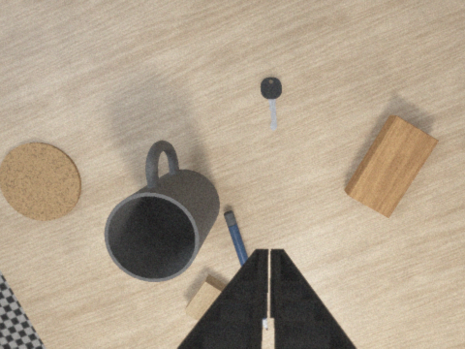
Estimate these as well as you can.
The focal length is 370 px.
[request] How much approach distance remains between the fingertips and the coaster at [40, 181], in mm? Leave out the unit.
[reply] 249
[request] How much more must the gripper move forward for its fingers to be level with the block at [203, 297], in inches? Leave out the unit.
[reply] 9.1
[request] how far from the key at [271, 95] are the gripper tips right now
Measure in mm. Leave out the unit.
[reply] 256
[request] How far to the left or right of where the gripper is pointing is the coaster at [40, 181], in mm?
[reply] left 248
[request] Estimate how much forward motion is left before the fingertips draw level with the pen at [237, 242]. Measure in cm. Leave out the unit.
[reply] 23.8
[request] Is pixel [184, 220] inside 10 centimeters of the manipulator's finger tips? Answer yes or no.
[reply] No.
